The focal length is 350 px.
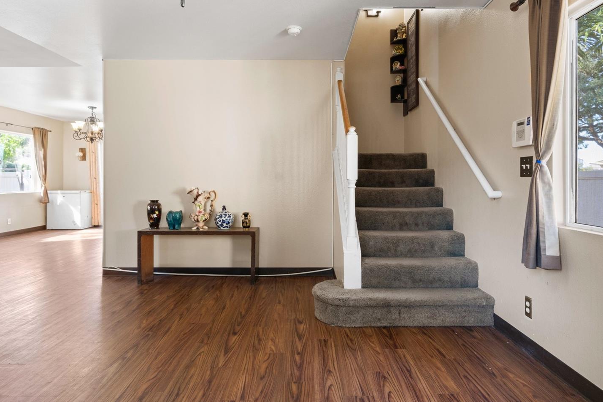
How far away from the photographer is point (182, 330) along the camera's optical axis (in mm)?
2635

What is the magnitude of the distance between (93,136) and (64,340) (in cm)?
540

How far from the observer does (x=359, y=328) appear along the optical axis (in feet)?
8.60

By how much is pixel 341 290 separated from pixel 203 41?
283cm

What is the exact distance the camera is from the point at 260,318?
2.88 m

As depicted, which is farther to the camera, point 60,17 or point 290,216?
point 290,216

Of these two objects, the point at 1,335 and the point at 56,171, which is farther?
the point at 56,171

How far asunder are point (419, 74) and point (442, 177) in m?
1.45

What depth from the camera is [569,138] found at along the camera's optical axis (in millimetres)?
1926

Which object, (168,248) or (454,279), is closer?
(454,279)

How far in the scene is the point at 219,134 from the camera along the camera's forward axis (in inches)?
168

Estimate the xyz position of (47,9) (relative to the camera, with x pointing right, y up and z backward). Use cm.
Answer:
(-209, 158, -298)

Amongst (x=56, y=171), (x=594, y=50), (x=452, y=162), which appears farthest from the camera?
(x=56, y=171)

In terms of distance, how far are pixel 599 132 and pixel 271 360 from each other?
2.19 meters

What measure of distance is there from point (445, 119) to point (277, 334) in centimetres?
237

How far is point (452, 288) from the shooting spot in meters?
2.83

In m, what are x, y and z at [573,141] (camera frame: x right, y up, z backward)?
(1.52, 0.33, -1.92)

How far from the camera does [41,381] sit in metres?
1.98

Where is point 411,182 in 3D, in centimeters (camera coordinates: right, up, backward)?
(123, 20, -390)

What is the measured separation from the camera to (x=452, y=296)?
2.61m

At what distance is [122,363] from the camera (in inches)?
85.0

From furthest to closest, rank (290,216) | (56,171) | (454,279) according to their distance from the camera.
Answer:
1. (56,171)
2. (290,216)
3. (454,279)

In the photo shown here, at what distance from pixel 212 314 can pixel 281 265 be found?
4.60 feet
